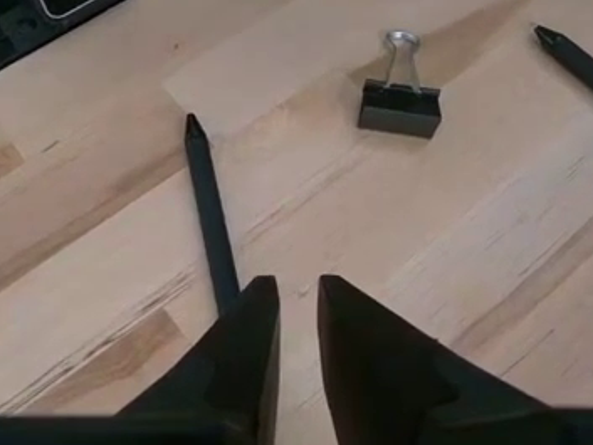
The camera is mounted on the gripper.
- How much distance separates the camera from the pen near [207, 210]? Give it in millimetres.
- approximately 215 millimetres
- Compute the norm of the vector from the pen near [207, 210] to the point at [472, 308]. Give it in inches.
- approximately 4.3 inches
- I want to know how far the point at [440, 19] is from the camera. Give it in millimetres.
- approximately 265 millimetres
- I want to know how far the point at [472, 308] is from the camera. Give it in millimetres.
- approximately 215 millimetres
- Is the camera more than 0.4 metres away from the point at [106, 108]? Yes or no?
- no
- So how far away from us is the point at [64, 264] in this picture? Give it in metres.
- approximately 0.208 metres
